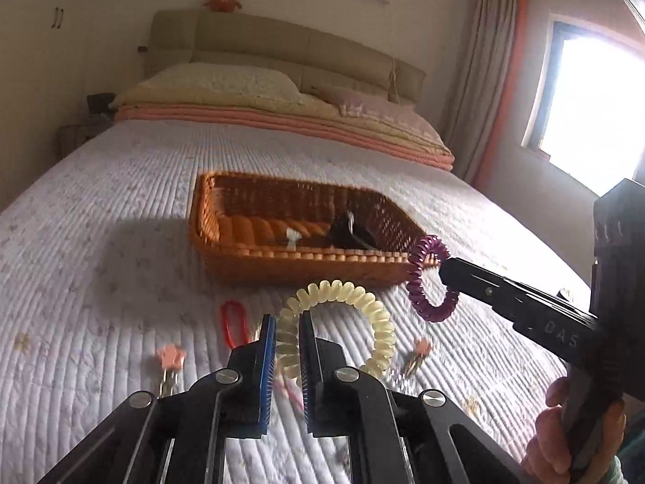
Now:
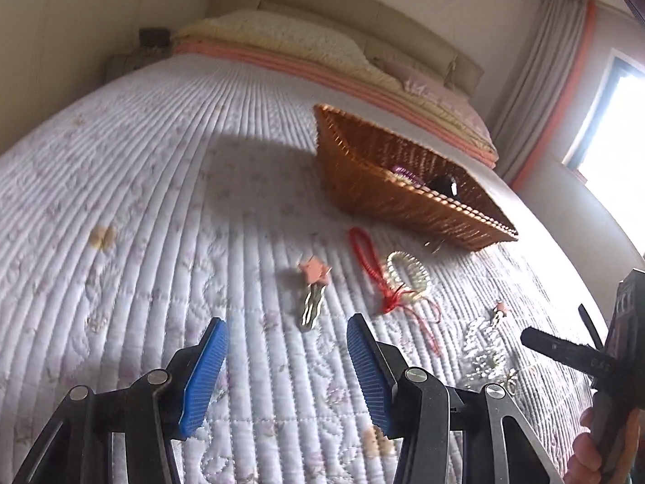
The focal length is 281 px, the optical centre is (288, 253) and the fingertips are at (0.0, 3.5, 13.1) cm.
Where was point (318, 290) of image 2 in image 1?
[171, 375]
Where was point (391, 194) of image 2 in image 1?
[254, 264]
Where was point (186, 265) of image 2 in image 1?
[73, 361]
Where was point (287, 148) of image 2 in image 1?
[182, 223]
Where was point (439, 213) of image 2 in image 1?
[318, 267]
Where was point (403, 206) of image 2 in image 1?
[276, 269]
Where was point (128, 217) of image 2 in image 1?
[39, 323]
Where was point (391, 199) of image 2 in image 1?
[258, 267]
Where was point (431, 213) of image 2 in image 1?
[309, 269]
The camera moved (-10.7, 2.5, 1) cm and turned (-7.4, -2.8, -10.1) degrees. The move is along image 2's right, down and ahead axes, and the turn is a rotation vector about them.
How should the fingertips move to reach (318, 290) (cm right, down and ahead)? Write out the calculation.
Same point in image 1: (171, 375)
Lens distortion: too large to triangulate
Depth ≈ 18.3 cm
Right of the camera = (x − centre x) × depth ÷ focal length = (318 − 288) × 18.3 ÷ 281 = 2.0 cm
Down from the camera = (y − centre y) × depth ÷ focal length = (290 − 253) × 18.3 ÷ 281 = 2.4 cm
Offset = (right, down, depth) − fingertips = (2.0, 2.4, 18.3) − (0.0, 3.5, 13.1) = (2.0, -1.1, 5.2) cm
Between the fingers? no
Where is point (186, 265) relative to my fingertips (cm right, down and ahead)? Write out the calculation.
Same point in image 1: (73, 361)
Lens distortion: too large to triangulate
Depth ≈ 16.5 cm
Right of the camera ≈ -6.3 cm
Down from the camera ≈ 0.8 cm
Offset = (right, down, depth) − fingertips = (-6.3, 0.8, 16.5) − (0.0, 3.5, 13.1) = (-6.3, -2.7, 3.4) cm
Between the fingers? no
